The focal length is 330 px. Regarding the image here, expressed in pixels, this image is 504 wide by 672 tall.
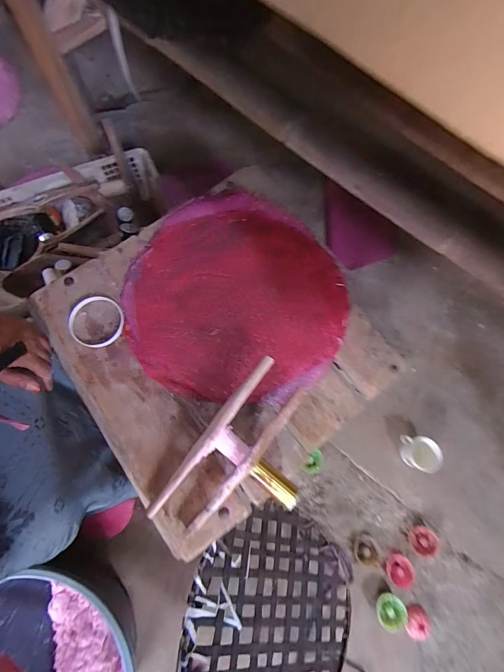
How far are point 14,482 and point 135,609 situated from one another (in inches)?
21.53

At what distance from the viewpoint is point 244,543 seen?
2.258 ft

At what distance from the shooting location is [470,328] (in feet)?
3.254

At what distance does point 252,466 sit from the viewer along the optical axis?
18.70 inches

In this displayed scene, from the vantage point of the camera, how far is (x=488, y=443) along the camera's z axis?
90.5 centimetres

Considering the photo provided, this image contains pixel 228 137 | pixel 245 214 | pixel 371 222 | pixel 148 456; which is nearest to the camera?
pixel 148 456

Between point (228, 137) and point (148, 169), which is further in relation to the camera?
point (228, 137)

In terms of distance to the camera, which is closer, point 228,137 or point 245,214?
point 245,214

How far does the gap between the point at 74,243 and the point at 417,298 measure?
95.8 centimetres

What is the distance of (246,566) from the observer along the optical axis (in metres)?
0.675

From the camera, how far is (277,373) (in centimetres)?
56.9

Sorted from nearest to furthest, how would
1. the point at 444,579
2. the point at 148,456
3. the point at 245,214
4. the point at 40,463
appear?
1. the point at 40,463
2. the point at 148,456
3. the point at 245,214
4. the point at 444,579

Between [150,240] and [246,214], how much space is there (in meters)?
0.191

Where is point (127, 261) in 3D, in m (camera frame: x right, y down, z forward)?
(-0.229, -0.137, 0.612)

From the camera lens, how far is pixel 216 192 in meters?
0.671

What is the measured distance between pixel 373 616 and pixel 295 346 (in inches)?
26.60

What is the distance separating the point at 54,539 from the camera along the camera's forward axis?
0.412 metres

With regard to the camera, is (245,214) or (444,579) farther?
(444,579)

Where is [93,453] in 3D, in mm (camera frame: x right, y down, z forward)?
(-254, 188, 532)

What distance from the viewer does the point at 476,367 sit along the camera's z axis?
0.954 metres

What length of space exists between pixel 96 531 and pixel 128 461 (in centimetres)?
31.6

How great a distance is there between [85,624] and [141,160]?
1.062 metres

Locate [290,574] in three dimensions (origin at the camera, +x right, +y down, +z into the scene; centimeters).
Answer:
(8.2, 50.6, 70.6)
